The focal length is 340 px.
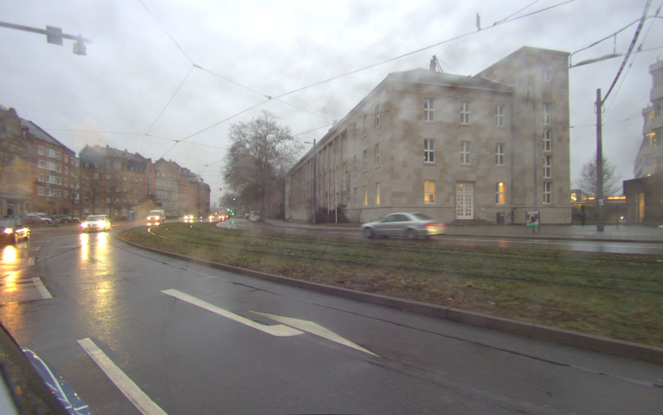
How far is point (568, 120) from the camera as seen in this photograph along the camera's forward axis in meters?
31.6

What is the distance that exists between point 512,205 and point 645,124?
176 ft

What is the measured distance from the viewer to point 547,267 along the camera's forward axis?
27.7 ft

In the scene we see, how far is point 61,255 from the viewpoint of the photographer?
13571mm

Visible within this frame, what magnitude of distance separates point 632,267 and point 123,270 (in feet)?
41.8

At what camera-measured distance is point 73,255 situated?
43.7 feet

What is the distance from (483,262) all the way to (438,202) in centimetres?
2132

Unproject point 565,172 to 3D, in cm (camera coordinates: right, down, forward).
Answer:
(2177, -297, 3137)

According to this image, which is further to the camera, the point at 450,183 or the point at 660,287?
the point at 450,183

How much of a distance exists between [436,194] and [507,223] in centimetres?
752

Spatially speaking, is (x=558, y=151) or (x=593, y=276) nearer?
(x=593, y=276)

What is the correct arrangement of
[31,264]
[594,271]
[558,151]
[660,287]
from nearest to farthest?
1. [660,287]
2. [594,271]
3. [31,264]
4. [558,151]

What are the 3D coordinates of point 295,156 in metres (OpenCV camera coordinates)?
(-5.08, -7.88, 56.29)

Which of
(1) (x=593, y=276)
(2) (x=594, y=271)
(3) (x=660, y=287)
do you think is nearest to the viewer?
(3) (x=660, y=287)

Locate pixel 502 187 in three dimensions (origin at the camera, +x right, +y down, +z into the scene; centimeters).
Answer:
(1686, -175, 3305)

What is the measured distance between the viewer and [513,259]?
9899 millimetres

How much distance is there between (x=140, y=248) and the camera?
14616mm

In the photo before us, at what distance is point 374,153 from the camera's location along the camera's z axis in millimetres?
32558

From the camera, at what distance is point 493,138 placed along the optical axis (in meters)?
31.4

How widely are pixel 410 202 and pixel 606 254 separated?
18575 millimetres

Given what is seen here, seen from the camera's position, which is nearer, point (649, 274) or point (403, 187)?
point (649, 274)

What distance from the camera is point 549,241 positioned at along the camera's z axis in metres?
15.8

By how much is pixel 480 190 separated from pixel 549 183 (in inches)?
265
